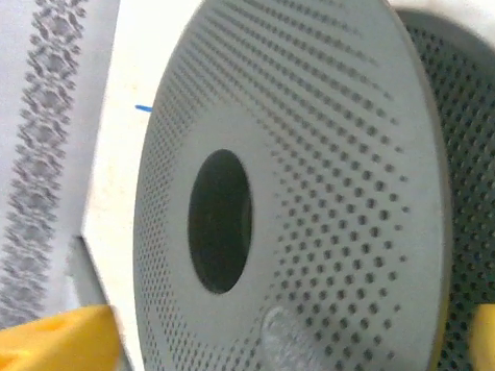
Q: how far are the fingertips from the spool @ column 304, row 198? (Unit: mm)
33 mm

